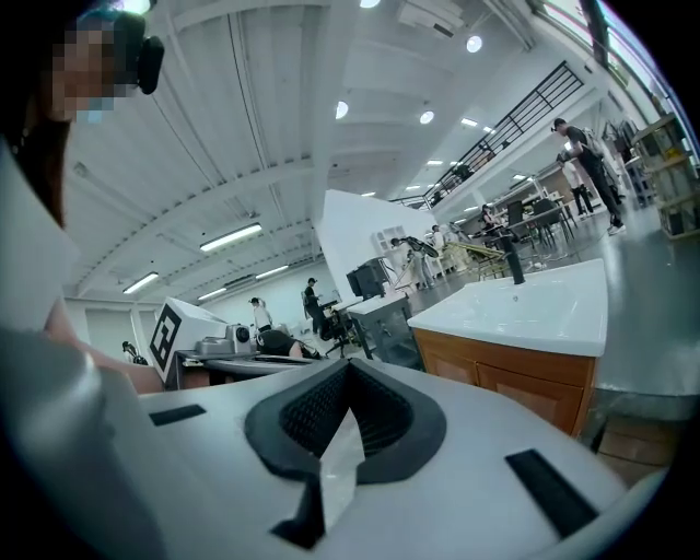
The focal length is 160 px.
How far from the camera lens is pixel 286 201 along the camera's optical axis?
2.797 metres

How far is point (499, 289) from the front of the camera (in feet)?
1.626

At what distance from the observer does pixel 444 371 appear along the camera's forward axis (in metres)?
0.506

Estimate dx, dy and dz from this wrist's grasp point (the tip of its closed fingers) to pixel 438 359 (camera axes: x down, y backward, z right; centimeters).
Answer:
(24.3, -42.6, 33.7)

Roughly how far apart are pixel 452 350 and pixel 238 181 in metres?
2.700

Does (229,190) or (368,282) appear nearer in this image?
(229,190)

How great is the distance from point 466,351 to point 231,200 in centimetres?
308.1

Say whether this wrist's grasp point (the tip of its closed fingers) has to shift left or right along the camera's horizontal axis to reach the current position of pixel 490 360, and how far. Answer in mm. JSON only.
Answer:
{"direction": "right", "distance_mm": 350}

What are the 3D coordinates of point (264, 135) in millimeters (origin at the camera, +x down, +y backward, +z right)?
(-1604, -1362, -939)

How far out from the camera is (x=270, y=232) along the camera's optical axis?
366.4 centimetres

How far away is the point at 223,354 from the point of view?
117 millimetres

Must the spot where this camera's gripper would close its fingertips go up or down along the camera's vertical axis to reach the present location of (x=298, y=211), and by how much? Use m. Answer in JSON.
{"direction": "up", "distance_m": 1.498}

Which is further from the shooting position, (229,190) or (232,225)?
(232,225)

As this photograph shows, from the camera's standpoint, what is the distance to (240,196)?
2100 mm

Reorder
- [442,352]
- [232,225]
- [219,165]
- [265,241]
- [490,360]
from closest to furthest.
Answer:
1. [490,360]
2. [442,352]
3. [219,165]
4. [232,225]
5. [265,241]

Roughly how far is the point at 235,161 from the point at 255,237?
2.295 metres

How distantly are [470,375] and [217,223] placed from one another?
141.68 inches

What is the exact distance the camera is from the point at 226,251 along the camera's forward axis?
3417 millimetres

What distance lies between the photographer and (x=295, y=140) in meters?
1.619

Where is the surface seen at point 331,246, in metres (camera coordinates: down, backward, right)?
(-0.707, -3.516, -0.363)

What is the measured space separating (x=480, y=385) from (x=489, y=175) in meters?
6.785

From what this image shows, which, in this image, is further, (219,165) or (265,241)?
(265,241)

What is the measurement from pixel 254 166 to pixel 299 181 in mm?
806

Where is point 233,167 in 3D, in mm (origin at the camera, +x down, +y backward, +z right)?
(-1390, -1574, -1435)

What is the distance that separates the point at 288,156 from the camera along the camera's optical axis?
1830mm

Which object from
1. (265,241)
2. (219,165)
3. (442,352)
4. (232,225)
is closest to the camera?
(442,352)

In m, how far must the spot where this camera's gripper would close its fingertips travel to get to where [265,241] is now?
4.219
